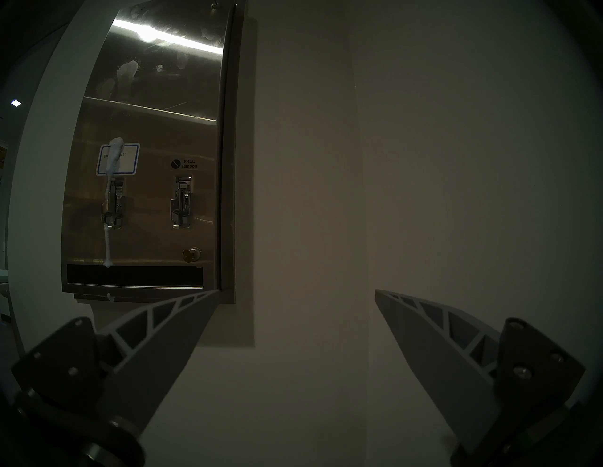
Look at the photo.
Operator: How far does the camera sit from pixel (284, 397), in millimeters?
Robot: Roughly 400 millimeters.
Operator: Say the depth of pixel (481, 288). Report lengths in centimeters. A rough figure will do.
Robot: 30 centimeters from the camera.
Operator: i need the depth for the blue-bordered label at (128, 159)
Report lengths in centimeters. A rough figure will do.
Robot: 36 centimeters.
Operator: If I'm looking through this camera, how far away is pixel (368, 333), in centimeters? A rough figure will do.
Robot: Pixel (368, 333) sits about 42 centimeters away.
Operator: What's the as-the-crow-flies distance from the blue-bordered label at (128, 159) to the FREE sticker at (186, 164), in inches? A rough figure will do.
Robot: I'd say 4 inches.
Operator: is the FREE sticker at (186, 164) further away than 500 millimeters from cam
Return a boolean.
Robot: False
